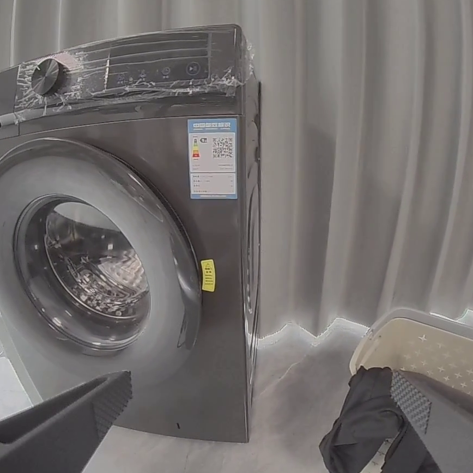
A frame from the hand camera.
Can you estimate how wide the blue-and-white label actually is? 6.6 cm
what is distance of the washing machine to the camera 34.0 cm
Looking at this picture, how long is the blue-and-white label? 10.8 cm
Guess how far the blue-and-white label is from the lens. 36.5 cm
